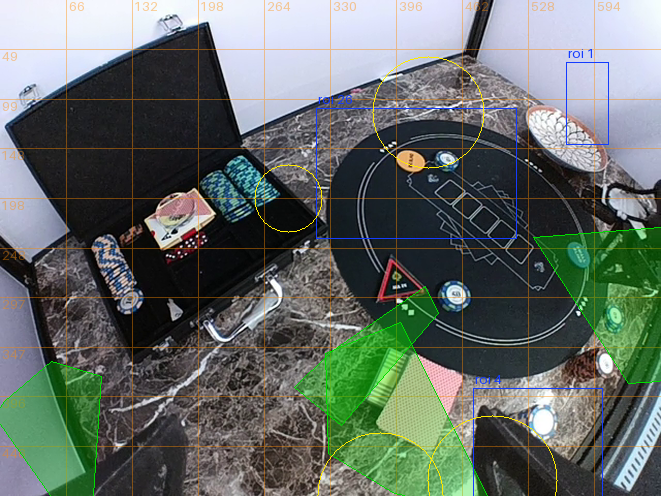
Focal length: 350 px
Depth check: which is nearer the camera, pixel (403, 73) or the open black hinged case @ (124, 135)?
The open black hinged case @ (124, 135).
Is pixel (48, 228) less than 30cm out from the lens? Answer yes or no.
No.
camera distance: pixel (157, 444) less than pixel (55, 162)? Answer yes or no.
Yes.
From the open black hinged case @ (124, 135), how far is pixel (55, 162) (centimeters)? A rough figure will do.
10cm.
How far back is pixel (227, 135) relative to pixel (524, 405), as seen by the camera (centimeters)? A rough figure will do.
16cm.
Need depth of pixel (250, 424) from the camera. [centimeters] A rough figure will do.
35cm.
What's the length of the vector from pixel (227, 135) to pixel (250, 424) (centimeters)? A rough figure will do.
41cm.
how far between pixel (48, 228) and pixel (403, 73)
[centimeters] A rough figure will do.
79cm.
